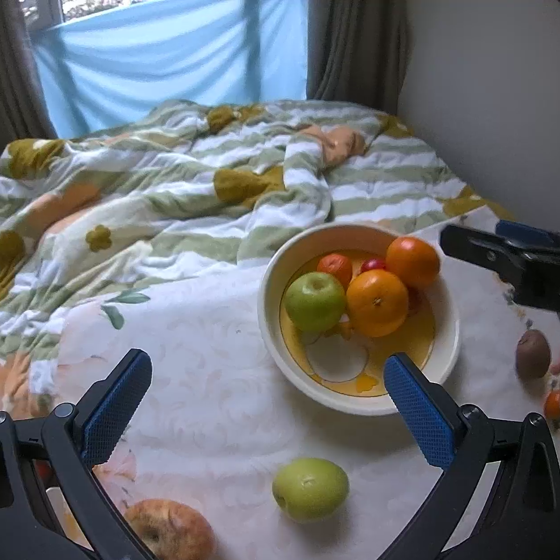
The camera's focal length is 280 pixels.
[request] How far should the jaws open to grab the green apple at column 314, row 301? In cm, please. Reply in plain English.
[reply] From the image, the width of the green apple at column 314, row 301 is estimated at 5.1 centimeters.
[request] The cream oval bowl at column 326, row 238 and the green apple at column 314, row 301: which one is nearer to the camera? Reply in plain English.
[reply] Between the cream oval bowl at column 326, row 238 and the green apple at column 314, row 301, the one more in the foreground is the green apple.
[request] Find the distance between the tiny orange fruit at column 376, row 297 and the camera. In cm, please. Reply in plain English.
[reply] From the viewpoint of this photo, the tiny orange fruit at column 376, row 297 is 21.2 centimeters away.
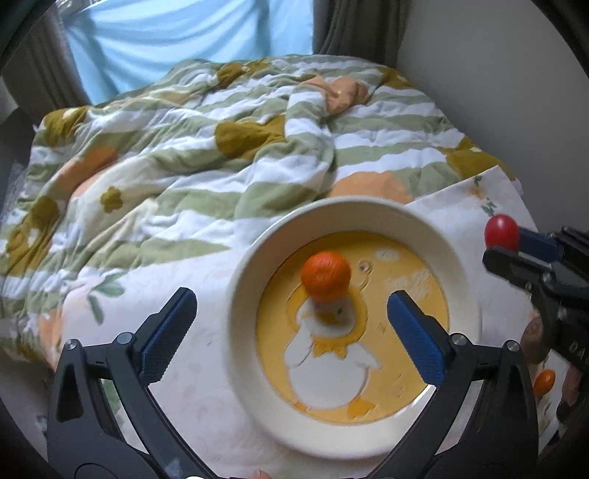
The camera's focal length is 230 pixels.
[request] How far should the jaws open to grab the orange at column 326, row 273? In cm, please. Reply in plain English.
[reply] From the image, the width of the orange at column 326, row 273 is estimated at 3.4 centimeters.
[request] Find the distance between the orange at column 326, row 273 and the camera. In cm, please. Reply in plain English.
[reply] From the viewpoint of this photo, the orange at column 326, row 273 is 14.7 centimeters away.
